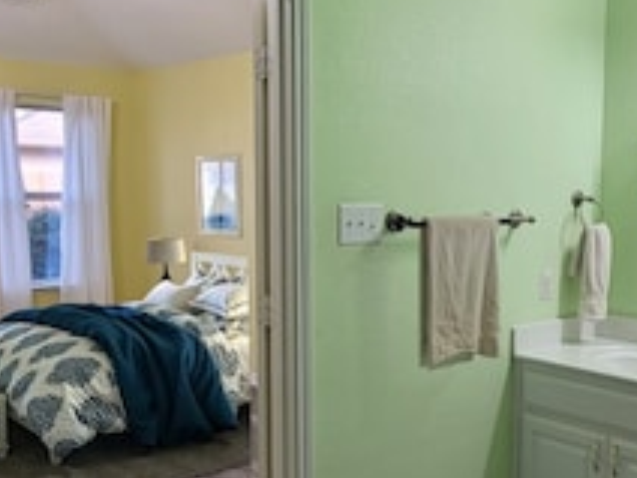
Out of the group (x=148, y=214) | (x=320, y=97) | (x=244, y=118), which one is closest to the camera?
(x=320, y=97)

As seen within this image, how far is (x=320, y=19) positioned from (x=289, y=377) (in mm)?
996

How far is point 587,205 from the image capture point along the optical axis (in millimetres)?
3108

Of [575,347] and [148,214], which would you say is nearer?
[575,347]

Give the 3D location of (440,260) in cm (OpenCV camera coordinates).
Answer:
(39, 7, 257)

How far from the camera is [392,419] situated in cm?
259

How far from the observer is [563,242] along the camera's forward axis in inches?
120

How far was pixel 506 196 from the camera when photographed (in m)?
2.81

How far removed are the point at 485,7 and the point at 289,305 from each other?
3.89 feet

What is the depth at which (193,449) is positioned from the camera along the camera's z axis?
176 inches

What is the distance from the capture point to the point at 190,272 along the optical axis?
672 cm

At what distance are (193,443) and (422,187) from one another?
2.53m

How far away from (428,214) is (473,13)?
2.22 ft

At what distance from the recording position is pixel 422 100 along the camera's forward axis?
2540mm

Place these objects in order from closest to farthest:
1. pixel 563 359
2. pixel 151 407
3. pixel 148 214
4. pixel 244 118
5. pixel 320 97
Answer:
pixel 320 97, pixel 563 359, pixel 151 407, pixel 244 118, pixel 148 214

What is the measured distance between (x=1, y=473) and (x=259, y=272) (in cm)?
240

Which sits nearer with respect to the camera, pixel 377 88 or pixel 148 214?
pixel 377 88

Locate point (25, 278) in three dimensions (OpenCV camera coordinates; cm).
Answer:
(-211, 31, 674)

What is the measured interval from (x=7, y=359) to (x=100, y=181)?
8.45ft

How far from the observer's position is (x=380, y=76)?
244 centimetres

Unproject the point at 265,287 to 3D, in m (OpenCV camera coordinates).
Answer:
(-0.13, 0.14, 2.44)

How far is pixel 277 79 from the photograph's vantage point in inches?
89.9

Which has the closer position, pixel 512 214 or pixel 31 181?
pixel 512 214
